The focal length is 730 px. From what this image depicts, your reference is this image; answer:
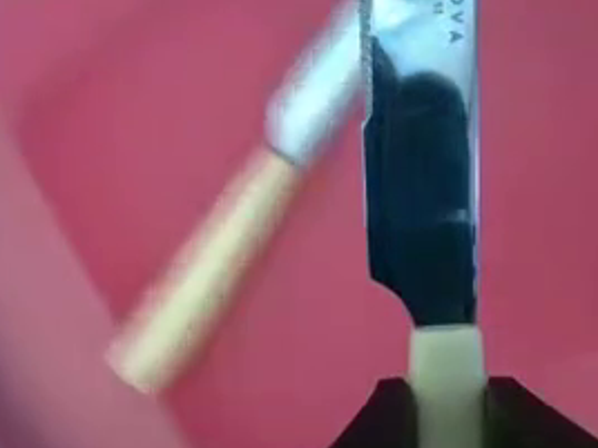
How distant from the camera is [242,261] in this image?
242 millimetres

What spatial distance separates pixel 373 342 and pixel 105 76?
5.14 inches

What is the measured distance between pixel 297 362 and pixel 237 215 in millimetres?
60

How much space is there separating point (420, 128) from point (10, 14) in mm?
213

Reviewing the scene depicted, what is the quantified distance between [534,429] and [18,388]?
22.4 cm

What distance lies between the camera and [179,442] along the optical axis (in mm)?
280

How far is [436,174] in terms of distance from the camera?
9.5 cm

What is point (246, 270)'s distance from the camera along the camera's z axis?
0.247 meters

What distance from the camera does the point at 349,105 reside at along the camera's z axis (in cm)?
21.7

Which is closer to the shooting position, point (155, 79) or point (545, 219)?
point (545, 219)

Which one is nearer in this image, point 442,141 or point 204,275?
point 442,141

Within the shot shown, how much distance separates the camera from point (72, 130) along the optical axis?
0.902ft

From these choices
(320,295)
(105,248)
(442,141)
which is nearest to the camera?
(442,141)

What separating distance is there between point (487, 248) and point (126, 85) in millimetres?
136

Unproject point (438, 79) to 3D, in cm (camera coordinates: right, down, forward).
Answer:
(1.8, -1.8, 9.3)

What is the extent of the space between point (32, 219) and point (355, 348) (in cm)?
13.0

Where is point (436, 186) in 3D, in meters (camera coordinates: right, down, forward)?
(0.018, -0.005, 0.095)

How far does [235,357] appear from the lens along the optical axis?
269 mm

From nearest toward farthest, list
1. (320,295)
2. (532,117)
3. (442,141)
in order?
(442,141) → (532,117) → (320,295)

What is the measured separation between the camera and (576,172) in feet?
0.655

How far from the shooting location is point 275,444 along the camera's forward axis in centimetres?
26.5

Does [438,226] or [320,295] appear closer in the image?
[438,226]

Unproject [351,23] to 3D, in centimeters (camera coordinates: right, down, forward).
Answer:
(1.6, -5.7, 21.2)
